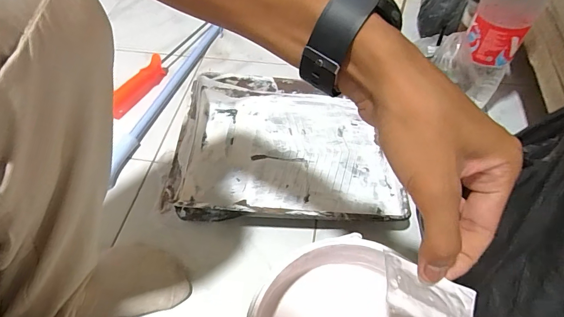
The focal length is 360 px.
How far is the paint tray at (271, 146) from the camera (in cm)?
60.3
